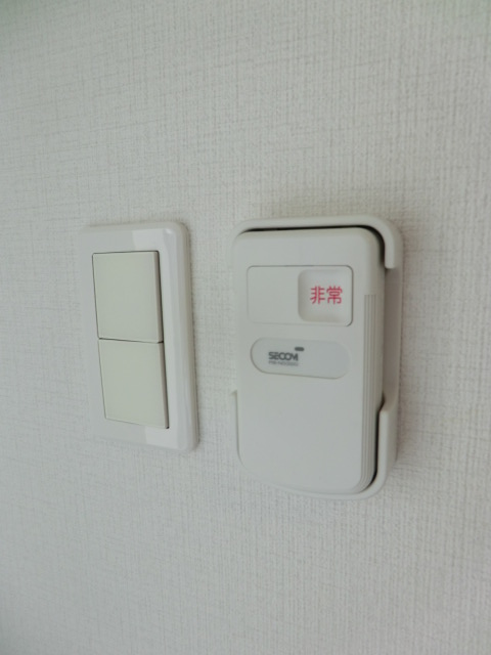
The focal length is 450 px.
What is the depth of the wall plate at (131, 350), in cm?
23.8
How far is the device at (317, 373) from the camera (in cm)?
19.3
